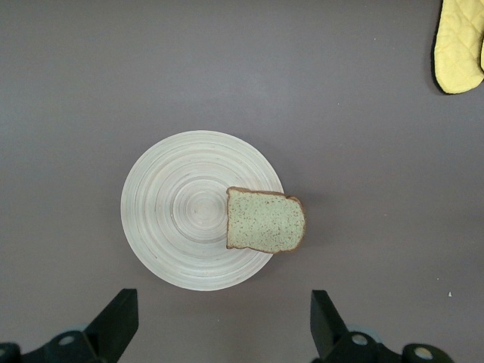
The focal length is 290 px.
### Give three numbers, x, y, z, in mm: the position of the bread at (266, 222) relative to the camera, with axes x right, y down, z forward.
(39, 67, 516)

